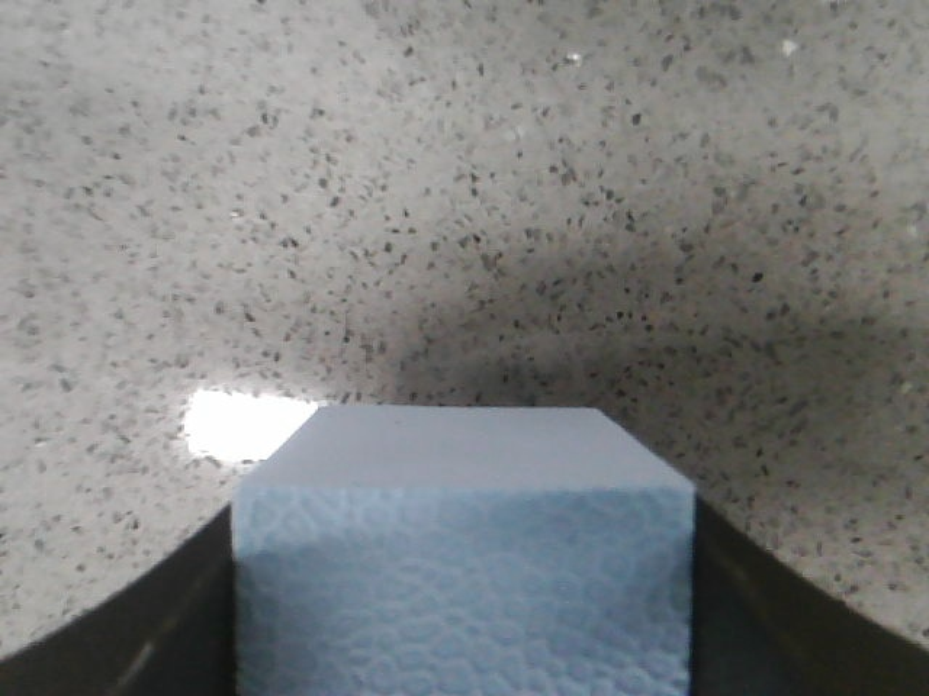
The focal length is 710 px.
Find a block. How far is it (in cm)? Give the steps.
Location: (462, 551)
Edge pixels: (232, 551), (691, 551)
Span in the image = 691 - 232 = 459 px
True span: about 5.8 cm
Depth = focal length * true span / span in the image = 710 * 5.8 / 459 = 9.0 cm
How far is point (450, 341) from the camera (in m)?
0.173
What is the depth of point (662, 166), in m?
0.165
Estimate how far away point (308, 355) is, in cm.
17.6
